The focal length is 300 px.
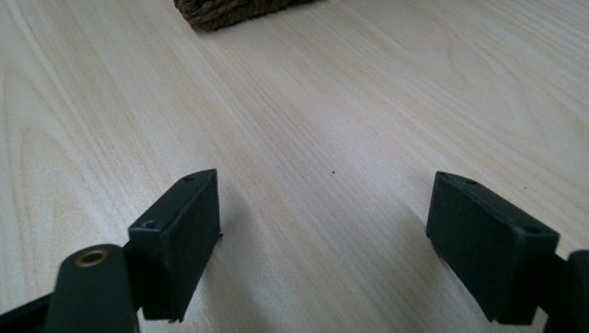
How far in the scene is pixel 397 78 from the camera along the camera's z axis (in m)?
0.14

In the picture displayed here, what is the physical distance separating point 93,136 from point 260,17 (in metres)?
0.10

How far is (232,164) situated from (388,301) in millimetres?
72

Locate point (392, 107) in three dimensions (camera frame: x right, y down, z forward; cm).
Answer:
(4.2, -2.5, 13.0)

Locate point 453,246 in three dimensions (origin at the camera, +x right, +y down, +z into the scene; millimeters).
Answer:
(41, 21, 77)

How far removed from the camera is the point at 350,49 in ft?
0.48

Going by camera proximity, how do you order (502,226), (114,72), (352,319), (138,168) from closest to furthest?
(502,226) < (352,319) < (138,168) < (114,72)

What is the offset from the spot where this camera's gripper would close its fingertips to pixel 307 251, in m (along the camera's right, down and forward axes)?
(-0.004, 0.022, -0.012)

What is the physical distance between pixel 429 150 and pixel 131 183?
4.56 inches

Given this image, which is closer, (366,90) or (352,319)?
(352,319)

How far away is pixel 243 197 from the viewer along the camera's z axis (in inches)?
4.33

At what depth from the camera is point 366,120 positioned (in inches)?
4.98

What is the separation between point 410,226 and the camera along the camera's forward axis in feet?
0.34

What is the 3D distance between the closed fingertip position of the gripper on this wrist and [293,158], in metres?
0.01

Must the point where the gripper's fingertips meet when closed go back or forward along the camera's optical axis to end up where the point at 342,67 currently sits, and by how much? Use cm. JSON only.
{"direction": "forward", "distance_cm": 2.9}

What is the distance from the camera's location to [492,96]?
0.436ft

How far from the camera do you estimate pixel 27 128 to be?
125 millimetres

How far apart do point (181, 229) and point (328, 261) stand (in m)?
0.05

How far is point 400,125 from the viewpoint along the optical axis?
12.5cm

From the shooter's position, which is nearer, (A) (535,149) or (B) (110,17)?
(A) (535,149)

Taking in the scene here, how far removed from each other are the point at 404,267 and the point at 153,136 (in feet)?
0.35

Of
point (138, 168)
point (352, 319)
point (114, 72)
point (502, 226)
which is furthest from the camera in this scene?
point (114, 72)

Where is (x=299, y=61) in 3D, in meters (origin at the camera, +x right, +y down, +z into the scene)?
(0.002, -0.050, 0.143)

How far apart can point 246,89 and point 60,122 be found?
0.259 ft

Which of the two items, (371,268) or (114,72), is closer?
(371,268)

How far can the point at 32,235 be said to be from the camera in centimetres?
10.3

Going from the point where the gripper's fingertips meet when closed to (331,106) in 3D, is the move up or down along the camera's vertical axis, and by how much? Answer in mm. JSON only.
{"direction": "up", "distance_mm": 33}
